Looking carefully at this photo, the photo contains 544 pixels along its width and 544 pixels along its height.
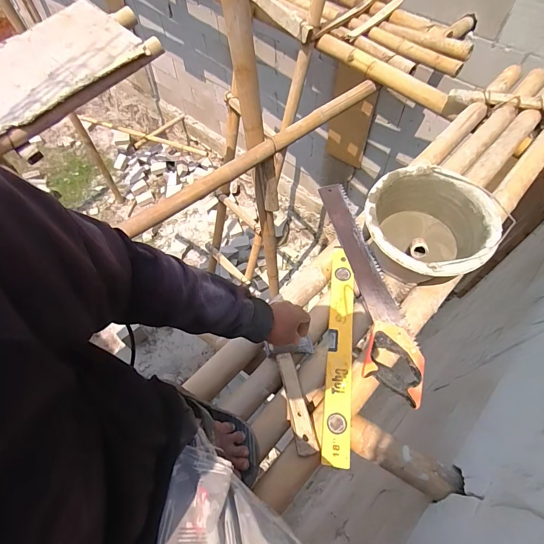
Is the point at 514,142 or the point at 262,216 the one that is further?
the point at 262,216

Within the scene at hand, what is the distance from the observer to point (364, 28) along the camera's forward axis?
1.556 metres

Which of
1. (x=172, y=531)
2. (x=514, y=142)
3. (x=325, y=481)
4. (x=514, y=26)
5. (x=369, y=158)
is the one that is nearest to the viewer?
(x=172, y=531)

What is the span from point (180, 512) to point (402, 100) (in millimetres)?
2423

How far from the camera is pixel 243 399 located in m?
0.691

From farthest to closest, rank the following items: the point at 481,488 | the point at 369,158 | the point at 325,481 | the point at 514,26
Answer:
the point at 369,158, the point at 325,481, the point at 514,26, the point at 481,488

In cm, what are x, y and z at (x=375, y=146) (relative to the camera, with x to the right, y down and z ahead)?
(77.6, -93.8, 254.8)

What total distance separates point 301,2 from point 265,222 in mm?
1162

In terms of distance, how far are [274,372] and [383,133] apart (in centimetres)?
223.7

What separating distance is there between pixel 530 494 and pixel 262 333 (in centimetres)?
40.5

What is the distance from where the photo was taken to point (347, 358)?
68.9 cm

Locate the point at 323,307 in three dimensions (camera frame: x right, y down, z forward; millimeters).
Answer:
(116, 80, 772)

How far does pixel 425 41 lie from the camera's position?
151.4 centimetres

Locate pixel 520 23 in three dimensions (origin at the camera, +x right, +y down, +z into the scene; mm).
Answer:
(1161, -1161, 1591)

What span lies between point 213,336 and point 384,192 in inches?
19.88

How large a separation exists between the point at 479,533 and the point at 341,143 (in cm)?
264.3

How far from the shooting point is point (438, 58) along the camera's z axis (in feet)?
4.654

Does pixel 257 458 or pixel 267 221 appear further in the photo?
pixel 267 221

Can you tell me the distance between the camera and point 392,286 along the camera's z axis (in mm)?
785

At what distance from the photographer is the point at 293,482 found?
630 mm

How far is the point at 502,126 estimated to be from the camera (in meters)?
1.069

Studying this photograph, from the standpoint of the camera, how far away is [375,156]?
2.603 m
